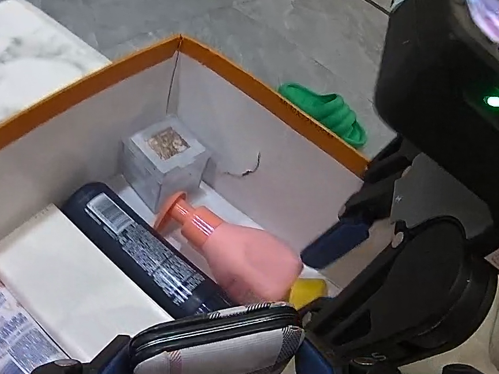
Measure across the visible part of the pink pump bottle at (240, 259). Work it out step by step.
Actual size ~ 11.0 cm
Edge pixels: (159, 211), (290, 289)
Size in pixels = sqrt((290 - 159)**2 + (289 - 211)**2) = 152 px
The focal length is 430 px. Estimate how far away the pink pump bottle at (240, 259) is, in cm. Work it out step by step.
Distance from the camera = focal length * actual size / size in pixels = 430 * 11.0 / 152 = 31.1 cm
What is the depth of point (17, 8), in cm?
42.3
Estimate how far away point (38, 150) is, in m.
0.217
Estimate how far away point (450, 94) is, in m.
0.083
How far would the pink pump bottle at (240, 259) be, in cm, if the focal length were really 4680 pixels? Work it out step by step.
Distance from the camera = focal length * actual size / size in pixels = 4680 * 11.0 / 152 = 338.7 cm
